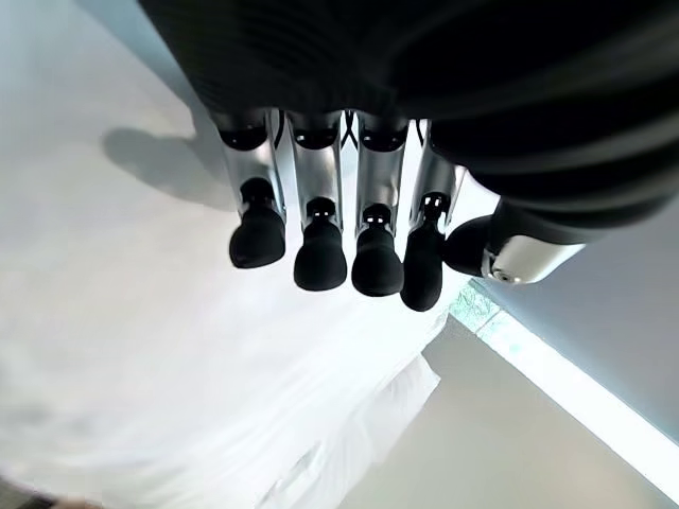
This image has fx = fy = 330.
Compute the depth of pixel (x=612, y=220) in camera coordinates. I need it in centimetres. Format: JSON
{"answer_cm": 6.5}
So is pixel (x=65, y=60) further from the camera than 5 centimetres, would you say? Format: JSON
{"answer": true}
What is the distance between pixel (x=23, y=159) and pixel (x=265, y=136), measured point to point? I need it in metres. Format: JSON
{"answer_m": 0.078}
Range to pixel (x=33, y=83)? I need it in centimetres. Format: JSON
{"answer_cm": 9.7}
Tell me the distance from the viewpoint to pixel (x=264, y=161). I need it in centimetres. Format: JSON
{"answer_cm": 11.1}
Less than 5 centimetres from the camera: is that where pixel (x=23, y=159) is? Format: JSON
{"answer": false}
